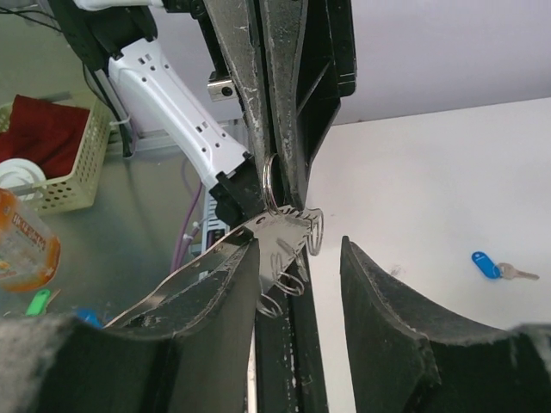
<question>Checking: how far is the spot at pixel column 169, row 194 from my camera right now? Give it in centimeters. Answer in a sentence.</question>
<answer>The depth of the spot at pixel column 169, row 194 is 68.9 centimeters.</answer>
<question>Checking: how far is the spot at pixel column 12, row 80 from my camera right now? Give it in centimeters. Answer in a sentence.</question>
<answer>The depth of the spot at pixel column 12, row 80 is 85.4 centimeters.</answer>
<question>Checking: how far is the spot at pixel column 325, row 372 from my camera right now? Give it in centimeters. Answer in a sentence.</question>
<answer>The depth of the spot at pixel column 325, row 372 is 45.7 centimeters.</answer>
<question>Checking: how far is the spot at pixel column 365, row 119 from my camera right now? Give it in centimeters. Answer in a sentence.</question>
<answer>The depth of the spot at pixel column 365, row 119 is 82.6 centimeters.</answer>
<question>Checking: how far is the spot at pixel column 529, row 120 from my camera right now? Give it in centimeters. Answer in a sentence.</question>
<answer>The depth of the spot at pixel column 529, row 120 is 69.2 centimeters.</answer>
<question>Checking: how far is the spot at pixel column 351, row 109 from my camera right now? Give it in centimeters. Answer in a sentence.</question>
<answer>The depth of the spot at pixel column 351, row 109 is 80.8 centimeters.</answer>
